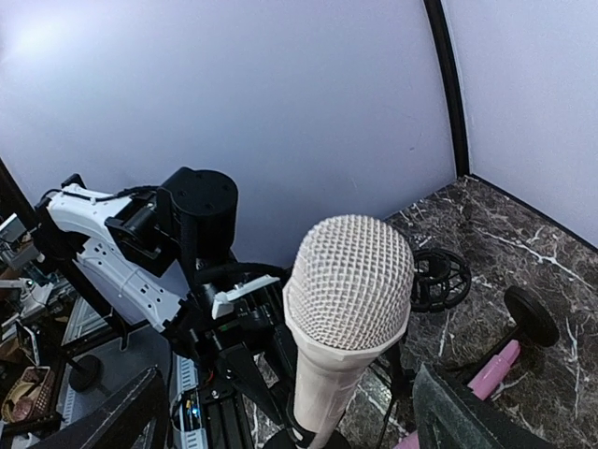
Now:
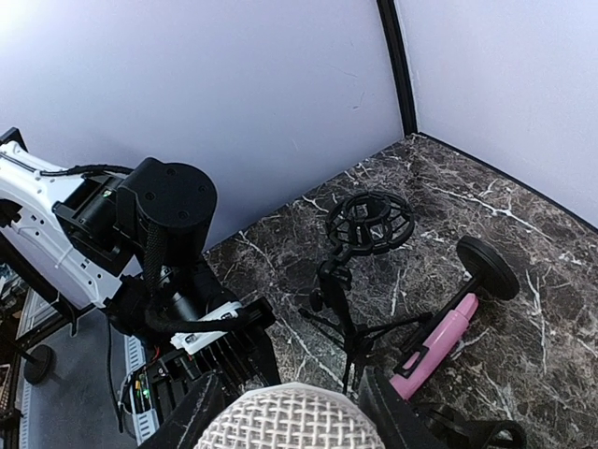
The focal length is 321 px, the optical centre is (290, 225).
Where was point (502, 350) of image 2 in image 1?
[538, 393]
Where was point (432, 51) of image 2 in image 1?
[487, 97]
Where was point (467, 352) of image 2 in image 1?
[506, 394]
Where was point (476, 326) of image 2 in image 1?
[517, 370]
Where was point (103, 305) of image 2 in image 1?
[162, 327]
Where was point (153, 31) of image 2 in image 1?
[223, 67]
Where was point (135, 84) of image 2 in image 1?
[204, 118]
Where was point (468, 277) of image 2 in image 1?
[512, 323]
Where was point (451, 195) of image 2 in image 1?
[501, 240]
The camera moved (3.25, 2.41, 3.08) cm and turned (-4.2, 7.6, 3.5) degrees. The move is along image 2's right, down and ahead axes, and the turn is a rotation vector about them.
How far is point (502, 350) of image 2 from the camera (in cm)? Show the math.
Same point in image 1: (538, 393)
Lens distortion: too large to triangulate
Depth by eye ~ 33.9 cm
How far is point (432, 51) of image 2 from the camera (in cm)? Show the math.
Same point in image 1: (487, 97)
Lens distortion: too large to triangulate
Depth by eye ~ 59.1 cm
